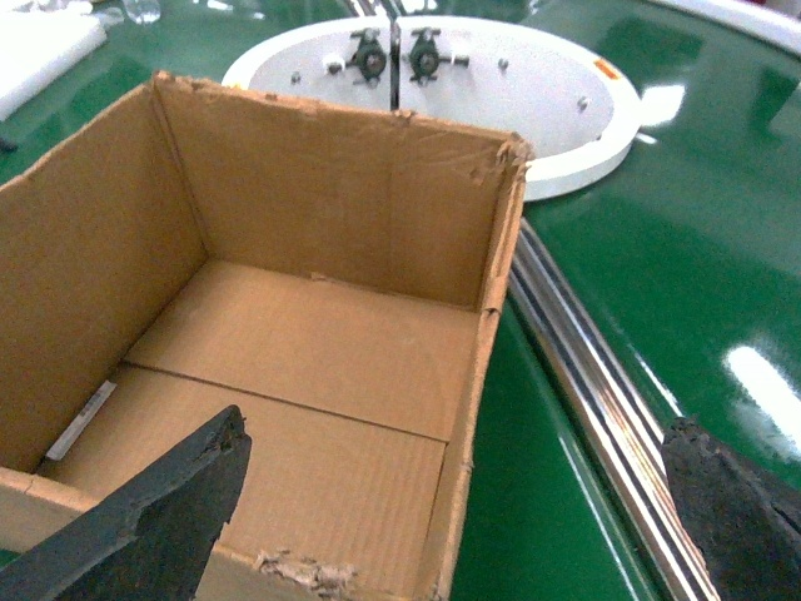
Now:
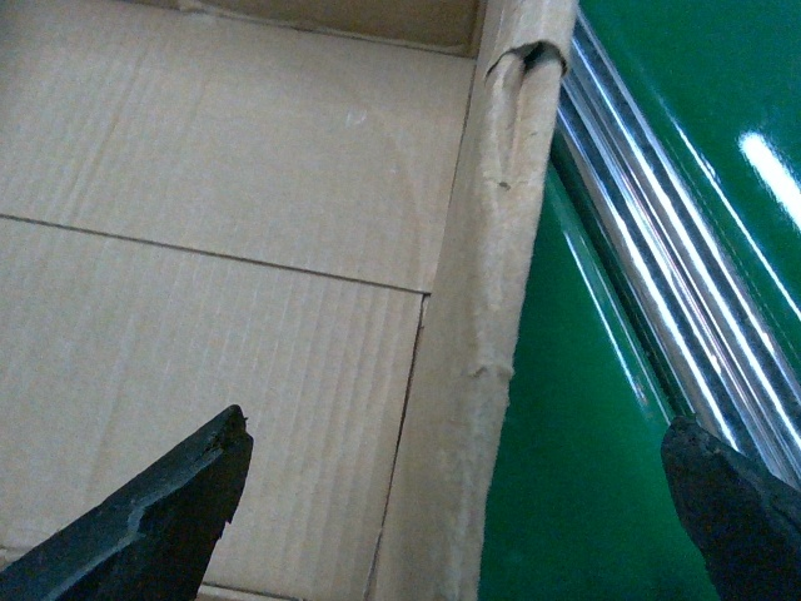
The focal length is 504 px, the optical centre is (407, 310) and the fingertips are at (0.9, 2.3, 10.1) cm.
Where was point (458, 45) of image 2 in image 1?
[469, 306]
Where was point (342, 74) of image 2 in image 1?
[401, 317]
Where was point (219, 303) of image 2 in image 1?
[319, 440]
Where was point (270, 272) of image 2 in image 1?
[352, 423]
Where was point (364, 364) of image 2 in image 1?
[407, 483]
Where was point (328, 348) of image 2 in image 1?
[385, 471]
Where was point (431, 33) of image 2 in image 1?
[454, 298]
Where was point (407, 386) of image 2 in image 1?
[433, 499]
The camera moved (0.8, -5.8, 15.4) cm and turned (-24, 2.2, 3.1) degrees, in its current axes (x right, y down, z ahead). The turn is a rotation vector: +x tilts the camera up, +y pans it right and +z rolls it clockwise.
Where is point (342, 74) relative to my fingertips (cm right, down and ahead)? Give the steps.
Match in image 1: (401, 317)
Lens distortion: small
Without the rotation = (401, 317) rotated by (24, -2.2, -3.1) degrees = (374, 95)
Parallax in x = 374 − 342 = 32 px
Pixels from centre = 374 − 407 = -33 px
Depth = (focal length × move right − pixels from centre × move ahead) ÷ parallax = (504 × 0.8 − (-33) × 15.4) ÷ 32 = (403.2 − (-508.2)) ÷ 32 = 911.4 ÷ 32 = 28.5 cm
Right of the camera = (x − centre x) × depth ÷ focal length = (342 − 407) × 28.5 ÷ 504 = -3.7 cm
Down from the camera = (y − centre y) × depth ÷ focal length = (74 − 310) × 28.5 ÷ 504 = -13.3 cm
From the fingertips = (right, down, depth) − fingertips = (-3.7, -13.3, 28.5) − (0.9, 2.3, 10.1) = (-4.6, -15.6, 18.4) cm
If I closed now, would that point be between the fingertips? no
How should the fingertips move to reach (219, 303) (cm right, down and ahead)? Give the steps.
Match in image 1: (319, 440)
Lens distortion: small
Without the rotation = (319, 440) rotated by (24, -2.2, -3.1) degrees = (302, 231)
Parallax in x = 302 − 219 = 83 px
Pixels from centre = 302 − 407 = -105 px
Depth = (focal length × move right − pixels from centre × move ahead) ÷ parallax = (504 × 0.8 − (-105) × 15.4) ÷ 83 = (403.2 − (-1617)) ÷ 83 = 2020.2 ÷ 83 = 24.3 cm
Right of the camera = (x − centre x) × depth ÷ focal length = (219 − 407) × 24.3 ÷ 504 = -9.1 cm
Down from the camera = (y − centre y) × depth ÷ focal length = (303 − 310) × 24.3 ÷ 504 = -0.3 cm
From the fingertips = (right, down, depth) − fingertips = (-9.1, -0.3, 24.3) − (0.9, 2.3, 10.1) = (-10.0, -2.6, 14.2) cm
If I closed now, would that point be between the fingertips? no
